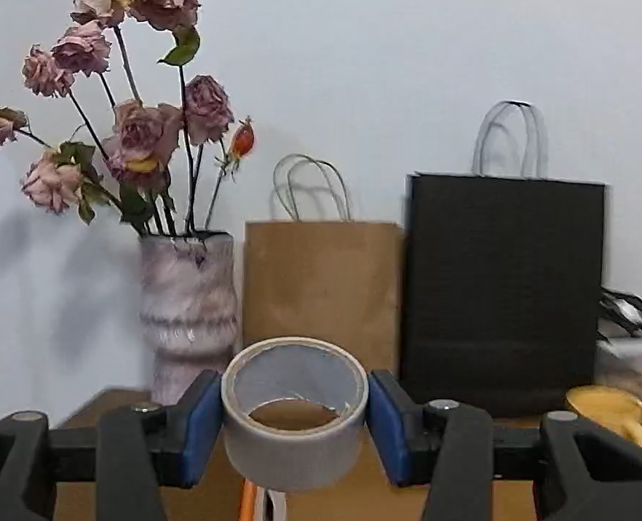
Q1. The spot at pixel [322, 466] is how far from the camera, in mm? Use a full sentence.
A1. From the viewpoint of this photo, the spot at pixel [322, 466] is 134 mm away.

Q2. What's the range from the camera to the spot at pixel [526, 367], in mm? Use a full sentence.
A2. As far as I can tell, the spot at pixel [526, 367] is 630 mm from the camera.

Q3. Tell me how far into the scene the spot at pixel [71, 470] sits, measured from the camera. I need it in mm. Use a full sentence.
A3. The image puts the spot at pixel [71, 470] at a depth of 92 mm.

